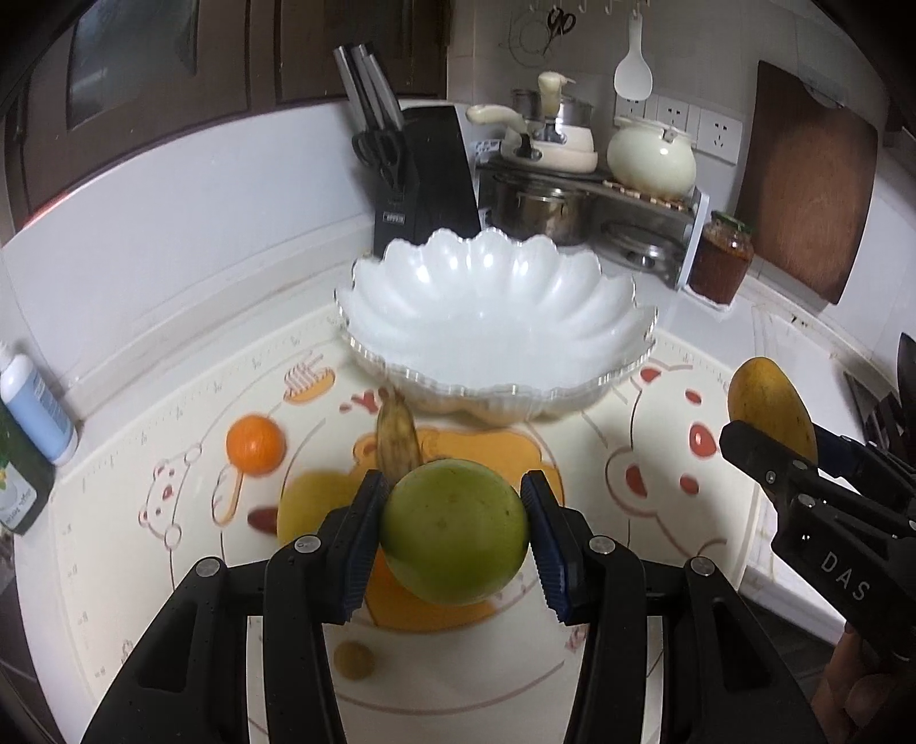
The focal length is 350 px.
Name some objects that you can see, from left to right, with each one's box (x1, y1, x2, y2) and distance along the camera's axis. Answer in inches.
1. yellow fruit: [277, 470, 361, 545], 6.5 in
2. white scalloped bowl: [335, 228, 657, 425], 14.3 in
3. black knife block: [373, 105, 481, 258], 16.9 in
4. brown banana: [376, 391, 423, 487], 8.7 in
5. cream ceramic pot: [607, 117, 696, 199], 15.2 in
6. glass jar: [688, 211, 754, 306], 15.5 in

